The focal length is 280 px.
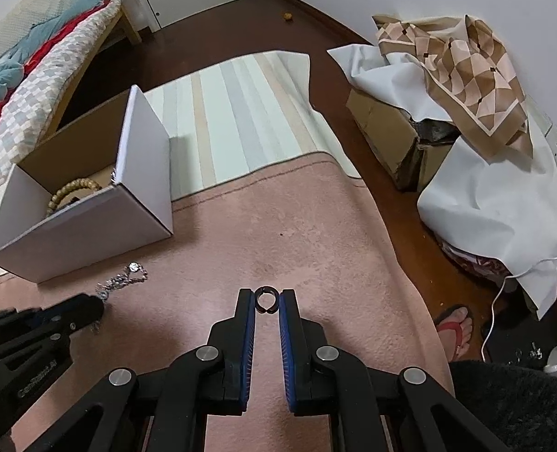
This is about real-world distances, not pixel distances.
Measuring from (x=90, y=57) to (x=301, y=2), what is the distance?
1.173 metres

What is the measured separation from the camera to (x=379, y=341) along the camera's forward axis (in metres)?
0.146

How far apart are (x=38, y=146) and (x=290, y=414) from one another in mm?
320

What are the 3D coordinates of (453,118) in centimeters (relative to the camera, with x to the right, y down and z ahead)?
(36.5, -22.3, 47.9)

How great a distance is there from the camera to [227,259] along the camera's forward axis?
0.187m

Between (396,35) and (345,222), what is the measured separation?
0.693 m

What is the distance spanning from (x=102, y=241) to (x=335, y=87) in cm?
95.8

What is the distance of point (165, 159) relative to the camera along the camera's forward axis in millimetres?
229

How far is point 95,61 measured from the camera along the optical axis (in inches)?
64.29

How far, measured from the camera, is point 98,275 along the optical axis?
199 mm

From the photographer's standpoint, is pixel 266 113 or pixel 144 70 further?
pixel 144 70

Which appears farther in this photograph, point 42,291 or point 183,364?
point 42,291

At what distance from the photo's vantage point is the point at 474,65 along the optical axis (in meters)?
0.401

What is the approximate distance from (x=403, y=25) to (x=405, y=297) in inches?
29.45

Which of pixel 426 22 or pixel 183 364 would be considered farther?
pixel 426 22

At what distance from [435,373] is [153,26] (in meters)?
2.435

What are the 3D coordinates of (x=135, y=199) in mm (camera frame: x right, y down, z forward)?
(-87, -16, 158)

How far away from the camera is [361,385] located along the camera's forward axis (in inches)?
2.46

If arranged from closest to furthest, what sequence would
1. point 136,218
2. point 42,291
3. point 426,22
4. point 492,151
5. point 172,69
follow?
point 136,218 < point 42,291 < point 492,151 < point 426,22 < point 172,69

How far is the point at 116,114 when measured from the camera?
0.214 metres

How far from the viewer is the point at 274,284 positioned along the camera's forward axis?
0.173 m

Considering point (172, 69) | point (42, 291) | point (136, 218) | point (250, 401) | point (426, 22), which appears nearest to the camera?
point (250, 401)

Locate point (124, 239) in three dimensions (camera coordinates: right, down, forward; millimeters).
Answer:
(-114, 10, 189)
